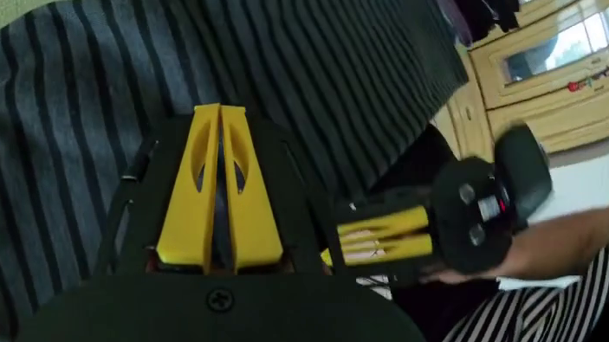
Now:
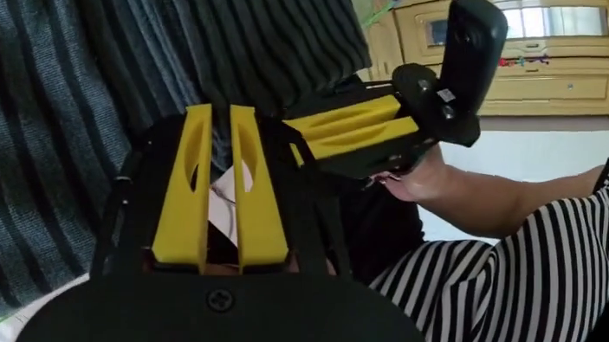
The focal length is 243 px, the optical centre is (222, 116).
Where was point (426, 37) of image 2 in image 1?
[502, 75]
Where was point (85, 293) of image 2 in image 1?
on the gripper
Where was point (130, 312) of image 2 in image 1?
on the gripper
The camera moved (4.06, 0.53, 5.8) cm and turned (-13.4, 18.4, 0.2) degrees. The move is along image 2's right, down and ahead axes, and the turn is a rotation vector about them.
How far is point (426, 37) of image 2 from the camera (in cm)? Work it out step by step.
In image 1: (502, 75)
Lens distortion: too large to triangulate
Depth ≈ 105.4 cm
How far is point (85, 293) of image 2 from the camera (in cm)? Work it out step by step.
In image 1: it moves with the camera, so can't triangulate
Depth ≈ 4.4 cm
